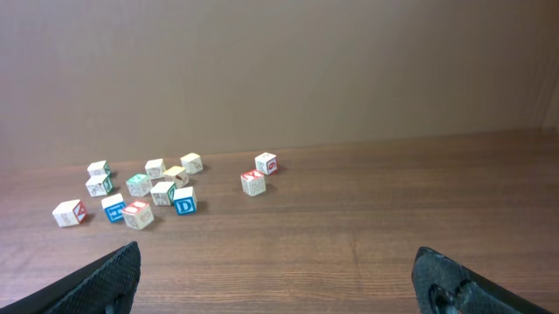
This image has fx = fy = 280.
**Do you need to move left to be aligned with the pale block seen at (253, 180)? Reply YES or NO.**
YES

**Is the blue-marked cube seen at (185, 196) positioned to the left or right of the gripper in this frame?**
left

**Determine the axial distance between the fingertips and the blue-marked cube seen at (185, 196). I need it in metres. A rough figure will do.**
0.30

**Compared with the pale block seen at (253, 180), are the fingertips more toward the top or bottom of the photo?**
bottom

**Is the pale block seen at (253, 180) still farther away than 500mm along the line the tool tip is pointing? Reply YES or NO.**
NO

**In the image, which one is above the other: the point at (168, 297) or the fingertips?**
the fingertips

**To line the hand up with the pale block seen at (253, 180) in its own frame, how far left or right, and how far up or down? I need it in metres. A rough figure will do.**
0.04 left, then 0.16 down

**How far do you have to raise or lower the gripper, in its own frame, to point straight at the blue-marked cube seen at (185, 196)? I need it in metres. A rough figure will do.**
0.17 down

